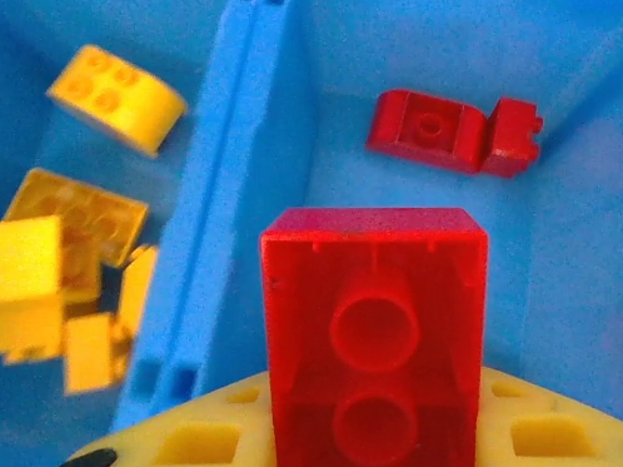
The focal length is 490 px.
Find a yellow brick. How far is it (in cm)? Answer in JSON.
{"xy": [109, 92], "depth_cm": 24.0}
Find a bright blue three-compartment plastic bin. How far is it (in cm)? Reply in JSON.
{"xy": [282, 21], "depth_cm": 17.2}
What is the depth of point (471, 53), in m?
0.230
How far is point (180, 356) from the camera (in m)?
0.142
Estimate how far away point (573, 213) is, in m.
0.217
